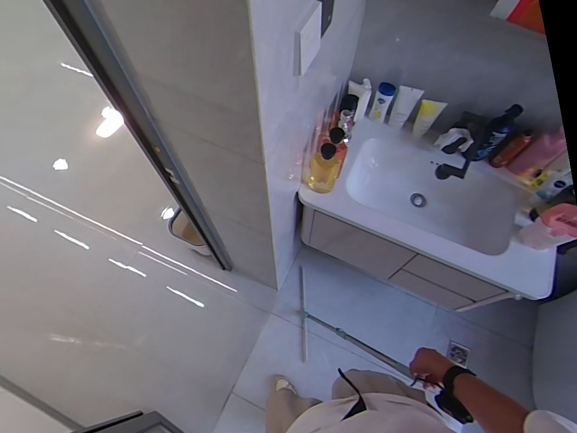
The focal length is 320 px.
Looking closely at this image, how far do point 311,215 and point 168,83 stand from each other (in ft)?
2.667

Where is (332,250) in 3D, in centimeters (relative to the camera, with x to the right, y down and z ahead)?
(20.9, 15.7, 149.6)

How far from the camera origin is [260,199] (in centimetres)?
82.1

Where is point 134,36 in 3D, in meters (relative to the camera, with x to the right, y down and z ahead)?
(-0.237, -0.276, 0.490)

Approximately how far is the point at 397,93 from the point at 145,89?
90.5cm

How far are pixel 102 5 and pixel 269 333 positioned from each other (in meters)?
1.630

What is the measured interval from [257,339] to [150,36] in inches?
62.69

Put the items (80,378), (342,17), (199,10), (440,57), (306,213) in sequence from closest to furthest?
(199,10) → (342,17) → (440,57) → (306,213) → (80,378)

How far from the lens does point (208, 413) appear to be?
5.354ft

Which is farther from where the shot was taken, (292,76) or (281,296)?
(281,296)

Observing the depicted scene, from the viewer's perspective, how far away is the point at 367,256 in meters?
1.373

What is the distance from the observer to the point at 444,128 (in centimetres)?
115.1

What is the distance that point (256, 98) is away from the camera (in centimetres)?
48.0

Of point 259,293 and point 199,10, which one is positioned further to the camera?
point 259,293

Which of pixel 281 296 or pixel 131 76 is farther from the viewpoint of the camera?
pixel 281 296

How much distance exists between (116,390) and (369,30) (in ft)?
6.407

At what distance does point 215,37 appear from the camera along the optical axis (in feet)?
1.371

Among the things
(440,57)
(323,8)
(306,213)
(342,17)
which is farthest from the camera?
(306,213)

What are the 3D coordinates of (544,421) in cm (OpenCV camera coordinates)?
(31.7, 25.3, 39.4)

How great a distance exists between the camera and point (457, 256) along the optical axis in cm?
104.6

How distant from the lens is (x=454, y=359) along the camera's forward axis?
1.882 m

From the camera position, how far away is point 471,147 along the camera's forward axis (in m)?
1.168

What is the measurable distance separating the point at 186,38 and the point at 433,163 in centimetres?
109.8
